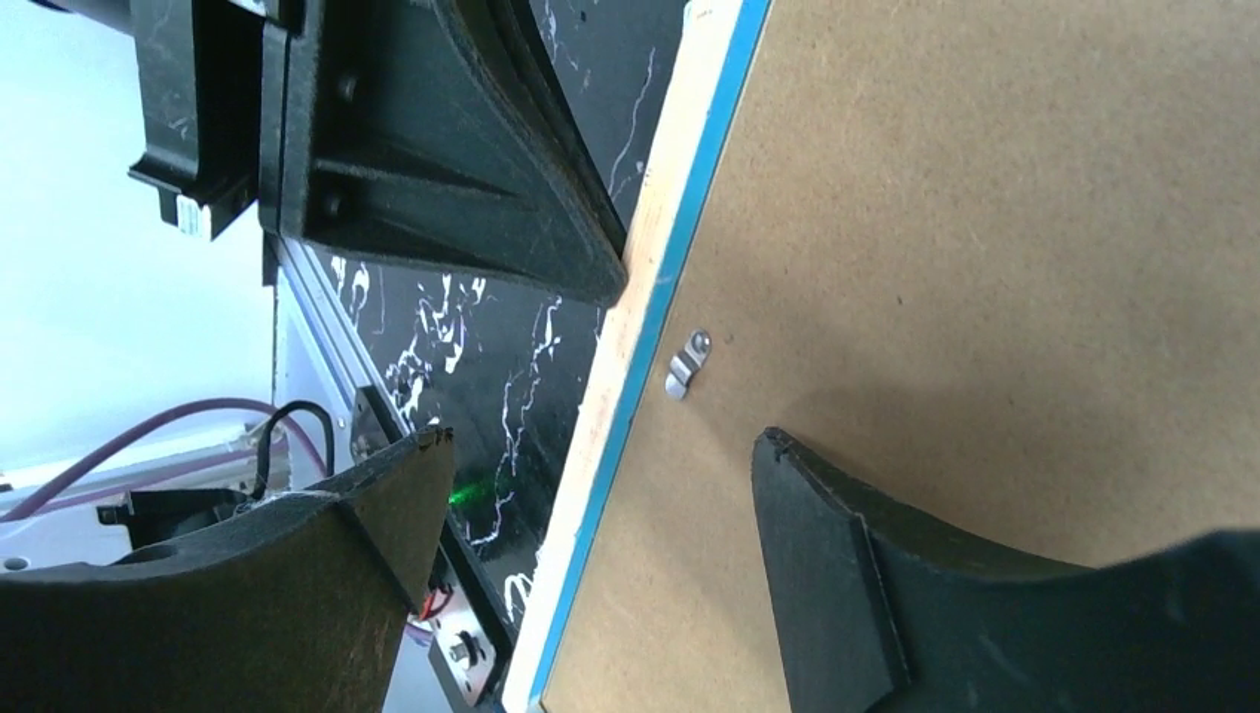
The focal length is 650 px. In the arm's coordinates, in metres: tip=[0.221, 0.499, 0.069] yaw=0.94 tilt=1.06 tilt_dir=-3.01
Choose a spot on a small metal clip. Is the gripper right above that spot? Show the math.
Small metal clip: pixel (688, 360)
Going straight down, the gripper lands at: (704, 413)
Error right in the image ≈ -0.005 m
Error up in the image ≈ 0.014 m
Image right, in the arm's axes = (cos(yaw), sin(yaw)) = (cos(0.94), sin(0.94)) = (0.590, 0.808)
Image up, in the arm's axes = (-sin(yaw), cos(yaw)) = (-0.808, 0.590)
Move = error right × image right + error up × image up = -0.005 × (0.590, 0.808) + 0.014 × (-0.808, 0.590) = (-0.014, 0.004) m
Target = tip + move = (0.221, 0.499) + (-0.014, 0.004) = (0.207, 0.503) m
Distance to move = √((-0.014)² + 0.004²) = 0.015 m
Lined up (within 0.02 m)? 0.015 < 0.02, so yes
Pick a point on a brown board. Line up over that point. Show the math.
Brown board: pixel (969, 285)
Going straight down, the gripper lands at: (704, 413)
Error right in the image ≈ 0.065 m
Error up in the image ≈ 0.036 m
Image right, in the arm's axes = (cos(yaw), sin(yaw)) = (cos(0.94), sin(0.94)) = (0.590, 0.808)
Image up, in the arm's axes = (-sin(yaw), cos(yaw)) = (-0.808, 0.590)
Move = error right × image right + error up × image up = 0.065 × (0.590, 0.808) + 0.036 × (-0.808, 0.590) = (0.009, 0.074) m
Target = tip + move = (0.221, 0.499) + (0.009, 0.074) = (0.230, 0.573) m
Distance to move = √(0.009² + 0.074²) = 0.075 m
Lined up already (within 0.02 m)? 0.075 ≥ 0.02, so no
